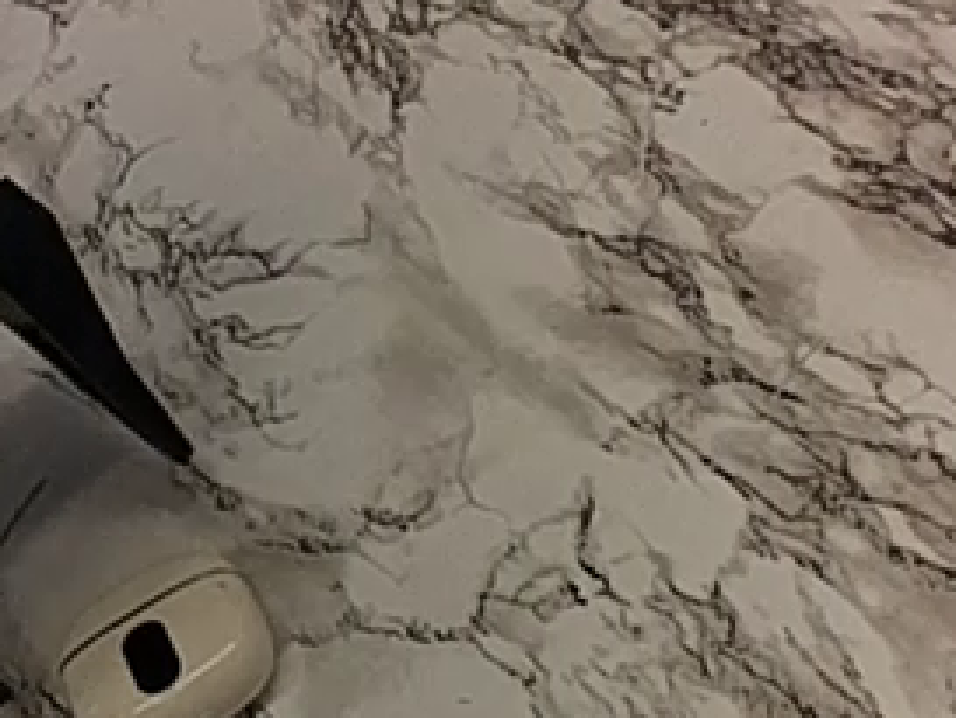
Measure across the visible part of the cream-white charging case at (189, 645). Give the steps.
True size ≈ 5.3 cm
Edge pixels: (70, 711), (258, 608)
Size in pixels = √((258 - 70)² + (711 - 608)²) = 214 px
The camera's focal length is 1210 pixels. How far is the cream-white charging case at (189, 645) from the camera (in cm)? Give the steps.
Distance = focal length · true size / size in pixels = 1210 · 5.3 / 214 = 30.0 cm
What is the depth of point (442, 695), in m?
0.283
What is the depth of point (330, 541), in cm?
31.3
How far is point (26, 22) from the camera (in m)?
0.495
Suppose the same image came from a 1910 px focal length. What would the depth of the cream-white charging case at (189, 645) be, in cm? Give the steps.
Distance = focal length · true size / size in pixels = 1910 · 5.3 / 214 = 47.3 cm
